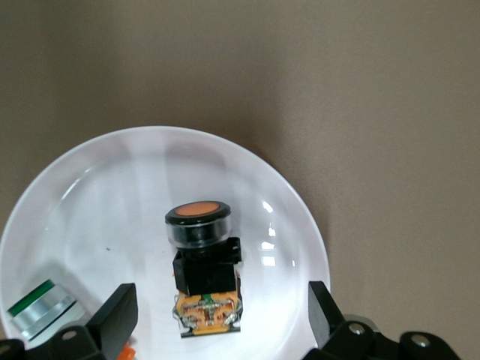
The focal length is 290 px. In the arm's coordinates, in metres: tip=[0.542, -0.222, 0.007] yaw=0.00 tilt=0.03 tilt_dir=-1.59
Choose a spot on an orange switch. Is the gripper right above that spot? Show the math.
Orange switch: pixel (202, 259)
Spot straight below the gripper: (222, 286)
Gap right in the picture ≈ -0.009 m
Gap up in the picture ≈ 0.021 m
Picture right, in the arm's axes = (cos(yaw), sin(yaw)) = (cos(0.00), sin(0.00)) = (1.000, 0.000)
Picture up, in the arm's axes = (-sin(yaw), cos(yaw)) = (0.000, 1.000)
Move = gap right * picture right + gap up * picture up = -0.009 * (1.000, 0.000) + 0.021 * (0.000, 1.000) = (-0.009, 0.021) m
New position = tip + move = (0.542, -0.222) + (-0.009, 0.021) = (0.533, -0.201) m
Distance to move = sqrt((-0.009)^2 + 0.021^2) = 0.023 m
Lined up (within 0.02 m)? 0.023 >= 0.02, so no
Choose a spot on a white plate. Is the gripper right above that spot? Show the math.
White plate: pixel (112, 187)
Spot straight below the gripper: (222, 286)
Gap right in the picture ≈ -0.062 m
Gap up in the picture ≈ 0.056 m
Picture right, in the arm's axes = (cos(yaw), sin(yaw)) = (cos(0.00), sin(0.00)) = (1.000, 0.000)
Picture up, in the arm's axes = (-sin(yaw), cos(yaw)) = (0.000, 1.000)
Move = gap right * picture right + gap up * picture up = -0.062 * (1.000, 0.000) + 0.056 * (0.000, 1.000) = (-0.062, 0.056) m
New position = tip + move = (0.542, -0.222) + (-0.062, 0.056) = (0.480, -0.166) m
Distance to move = sqrt((-0.062)^2 + 0.056^2) = 0.084 m
Lined up (within 0.02 m)? 0.084 >= 0.02, so no
